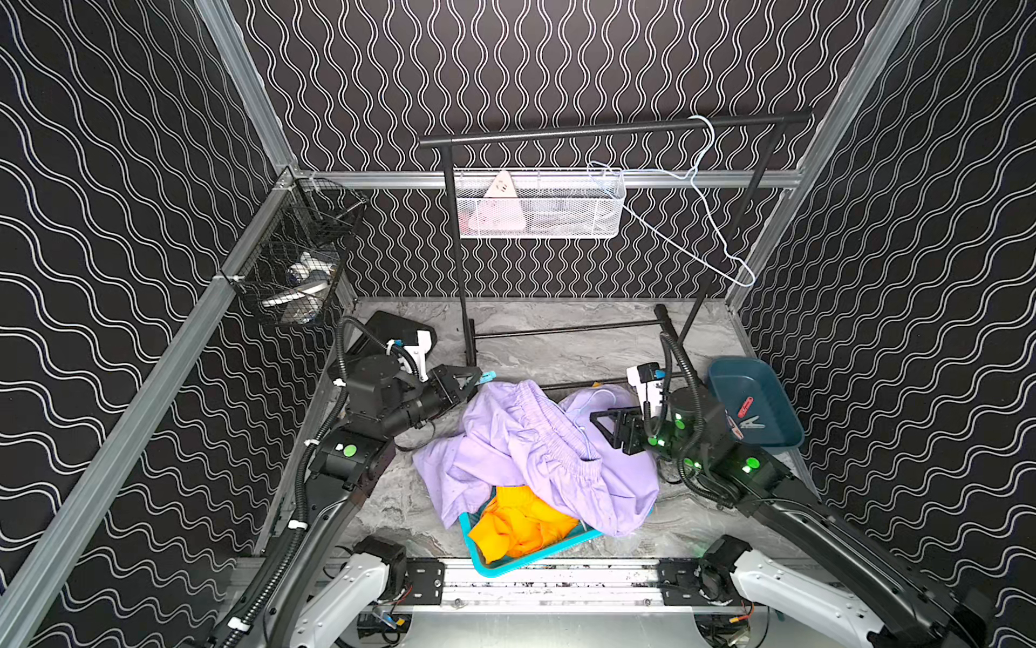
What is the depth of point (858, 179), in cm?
81.0
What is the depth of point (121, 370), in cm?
54.6
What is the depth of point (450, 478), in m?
0.758
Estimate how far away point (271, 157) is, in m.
0.893
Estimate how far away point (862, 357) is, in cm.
78.4
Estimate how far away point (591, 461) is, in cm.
76.6
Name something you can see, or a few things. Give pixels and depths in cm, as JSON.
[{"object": "red clothespin", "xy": [748, 402], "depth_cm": 97.7}, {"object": "peach clothespin", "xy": [735, 430], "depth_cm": 94.3}, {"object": "orange shorts", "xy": [516, 521], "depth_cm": 78.5}, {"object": "white clothespin", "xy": [750, 423], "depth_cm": 95.9}, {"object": "teal plastic basket", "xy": [582, 538], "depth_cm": 73.0}, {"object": "pink object in basket", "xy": [500, 209], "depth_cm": 88.2}]
